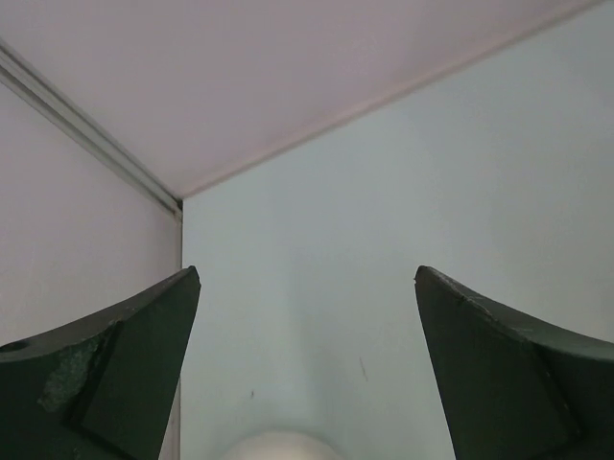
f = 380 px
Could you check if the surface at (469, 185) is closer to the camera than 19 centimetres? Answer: no
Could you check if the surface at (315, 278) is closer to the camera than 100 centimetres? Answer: yes
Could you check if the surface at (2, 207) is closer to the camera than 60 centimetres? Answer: yes
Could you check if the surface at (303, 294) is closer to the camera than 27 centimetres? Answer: no
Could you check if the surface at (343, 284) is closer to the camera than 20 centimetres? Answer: no
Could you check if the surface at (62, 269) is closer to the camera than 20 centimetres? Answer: no
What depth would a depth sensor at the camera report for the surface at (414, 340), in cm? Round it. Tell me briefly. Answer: The surface at (414, 340) appears at a camera distance of 40 centimetres.
